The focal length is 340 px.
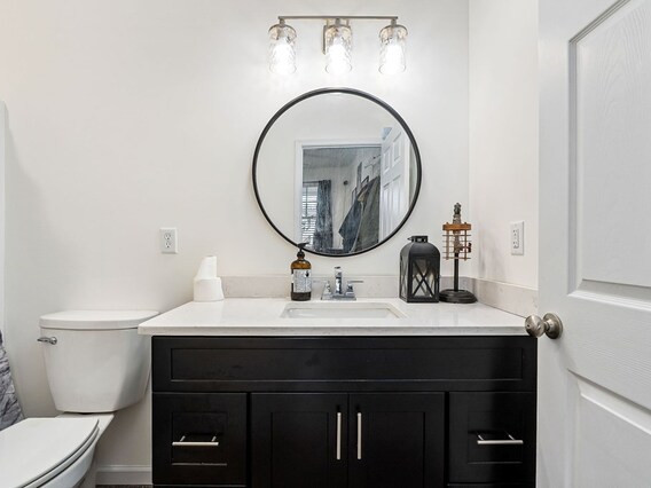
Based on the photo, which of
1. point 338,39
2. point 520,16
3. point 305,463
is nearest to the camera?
point 305,463

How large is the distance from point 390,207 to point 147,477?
166 centimetres

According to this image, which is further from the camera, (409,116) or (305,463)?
(409,116)

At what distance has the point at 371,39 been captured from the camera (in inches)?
62.1

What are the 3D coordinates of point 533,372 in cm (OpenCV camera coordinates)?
(62, 38, 102)

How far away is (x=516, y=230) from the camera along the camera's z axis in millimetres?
1237

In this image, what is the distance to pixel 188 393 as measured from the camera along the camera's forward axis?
100 centimetres

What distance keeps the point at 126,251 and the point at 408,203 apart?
132cm

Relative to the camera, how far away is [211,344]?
3.31 feet

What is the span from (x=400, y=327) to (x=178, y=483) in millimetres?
803

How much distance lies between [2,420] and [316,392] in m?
1.48

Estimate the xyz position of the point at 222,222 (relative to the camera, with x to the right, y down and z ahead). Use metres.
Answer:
(-0.48, -0.10, 1.57)

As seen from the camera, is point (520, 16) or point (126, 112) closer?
point (520, 16)

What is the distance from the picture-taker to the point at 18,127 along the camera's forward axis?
153 centimetres

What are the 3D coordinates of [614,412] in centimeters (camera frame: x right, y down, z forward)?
(55, 32, 65)

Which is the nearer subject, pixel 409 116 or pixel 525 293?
pixel 525 293

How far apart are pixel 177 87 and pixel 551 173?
1537 millimetres

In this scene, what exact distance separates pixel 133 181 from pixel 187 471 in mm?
1205

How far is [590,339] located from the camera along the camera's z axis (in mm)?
704

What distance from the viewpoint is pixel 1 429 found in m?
1.44

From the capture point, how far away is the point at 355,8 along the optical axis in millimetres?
1573

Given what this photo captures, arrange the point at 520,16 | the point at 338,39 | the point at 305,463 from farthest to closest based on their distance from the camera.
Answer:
the point at 338,39 > the point at 520,16 > the point at 305,463

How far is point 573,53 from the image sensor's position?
76 cm
